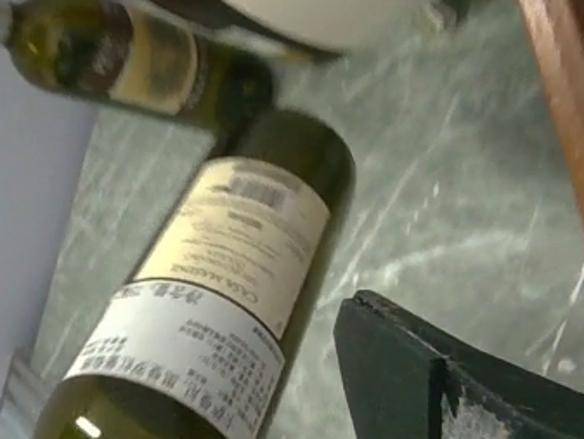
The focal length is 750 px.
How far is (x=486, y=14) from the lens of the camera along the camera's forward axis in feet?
1.617

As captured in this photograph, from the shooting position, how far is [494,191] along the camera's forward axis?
0.476 m

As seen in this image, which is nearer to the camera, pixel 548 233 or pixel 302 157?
pixel 302 157

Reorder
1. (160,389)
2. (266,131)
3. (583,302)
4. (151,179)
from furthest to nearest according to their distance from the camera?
(151,179), (583,302), (266,131), (160,389)

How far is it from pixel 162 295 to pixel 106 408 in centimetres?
4.4

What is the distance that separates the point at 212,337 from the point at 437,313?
27.4 cm

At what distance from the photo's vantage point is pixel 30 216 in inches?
30.16

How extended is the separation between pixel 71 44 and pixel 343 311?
371 mm

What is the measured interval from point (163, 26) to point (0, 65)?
26.7cm

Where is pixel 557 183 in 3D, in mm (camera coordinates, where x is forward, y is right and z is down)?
(453, 144, -20)

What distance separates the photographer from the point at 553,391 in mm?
99

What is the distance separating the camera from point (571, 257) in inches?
17.48

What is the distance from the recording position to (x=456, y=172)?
493 millimetres

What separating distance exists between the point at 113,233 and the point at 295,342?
485 millimetres

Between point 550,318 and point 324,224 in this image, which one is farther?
point 550,318

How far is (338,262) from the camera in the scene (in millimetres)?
543

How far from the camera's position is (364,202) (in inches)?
21.04

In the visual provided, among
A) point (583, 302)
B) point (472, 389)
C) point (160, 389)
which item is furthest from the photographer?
point (583, 302)

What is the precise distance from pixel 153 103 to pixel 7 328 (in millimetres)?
390

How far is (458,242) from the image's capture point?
19.16 inches

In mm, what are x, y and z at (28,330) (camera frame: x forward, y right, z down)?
(803, -294, 125)

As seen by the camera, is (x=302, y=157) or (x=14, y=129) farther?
(x=14, y=129)

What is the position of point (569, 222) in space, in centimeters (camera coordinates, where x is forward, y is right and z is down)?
(44.7, 14.8, 0.2)
